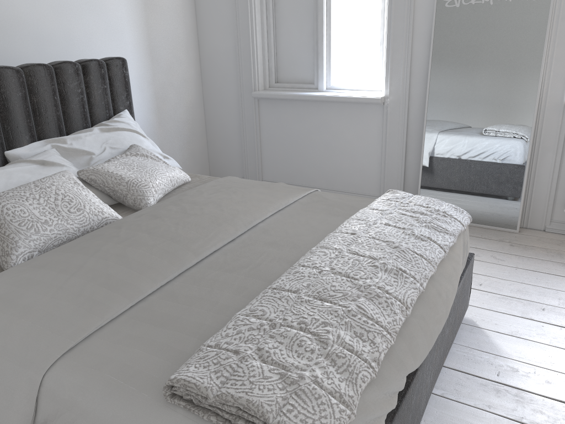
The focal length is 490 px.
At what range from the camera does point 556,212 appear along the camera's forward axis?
10.3 ft

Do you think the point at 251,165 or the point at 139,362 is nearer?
the point at 139,362

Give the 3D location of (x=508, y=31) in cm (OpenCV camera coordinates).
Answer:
(135, -106, 292)

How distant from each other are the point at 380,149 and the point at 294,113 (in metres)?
0.76

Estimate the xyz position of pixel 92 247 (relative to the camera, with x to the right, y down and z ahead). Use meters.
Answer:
(-0.65, 0.13, 1.69)

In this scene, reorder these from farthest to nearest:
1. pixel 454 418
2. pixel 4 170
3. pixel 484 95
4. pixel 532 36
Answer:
pixel 484 95
pixel 532 36
pixel 4 170
pixel 454 418

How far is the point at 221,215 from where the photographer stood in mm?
1932

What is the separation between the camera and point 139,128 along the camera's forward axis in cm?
283

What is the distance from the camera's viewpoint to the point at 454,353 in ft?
6.67

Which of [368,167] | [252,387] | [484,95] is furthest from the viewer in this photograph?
[368,167]

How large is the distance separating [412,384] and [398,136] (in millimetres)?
2348

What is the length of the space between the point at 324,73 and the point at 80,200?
7.60 feet

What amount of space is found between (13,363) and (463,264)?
1.54 metres

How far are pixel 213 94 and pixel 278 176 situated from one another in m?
0.92

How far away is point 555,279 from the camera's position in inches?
102

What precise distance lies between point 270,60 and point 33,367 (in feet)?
10.5

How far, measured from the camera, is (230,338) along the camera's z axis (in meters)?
1.17

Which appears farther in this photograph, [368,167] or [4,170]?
[368,167]

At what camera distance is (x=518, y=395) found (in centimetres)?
180

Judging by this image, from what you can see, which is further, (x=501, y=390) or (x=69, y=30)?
(x=69, y=30)

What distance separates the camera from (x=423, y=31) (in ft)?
10.5

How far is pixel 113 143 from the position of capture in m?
2.64

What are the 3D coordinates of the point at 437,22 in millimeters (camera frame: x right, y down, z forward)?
(983, -1190, 3109)
